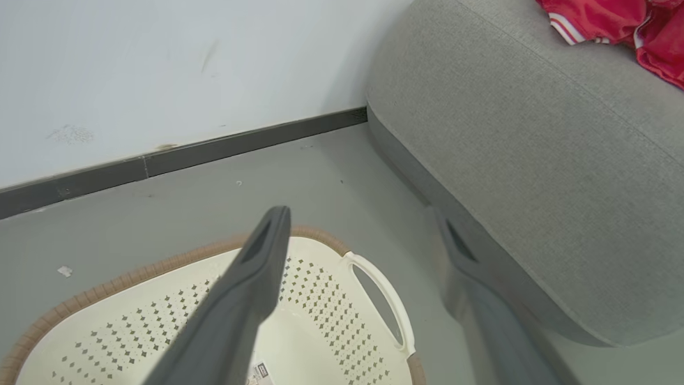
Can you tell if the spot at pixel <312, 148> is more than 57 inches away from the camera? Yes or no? no
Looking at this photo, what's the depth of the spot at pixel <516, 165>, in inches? The depth is 16.1 inches.
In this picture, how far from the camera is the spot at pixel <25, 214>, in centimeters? Roughly 44.9 centimeters.
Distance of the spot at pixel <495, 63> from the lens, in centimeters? Close to 39.6 centimeters.
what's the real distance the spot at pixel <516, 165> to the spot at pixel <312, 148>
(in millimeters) The distance is about 362 millimeters.
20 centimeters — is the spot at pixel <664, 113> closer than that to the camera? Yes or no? no
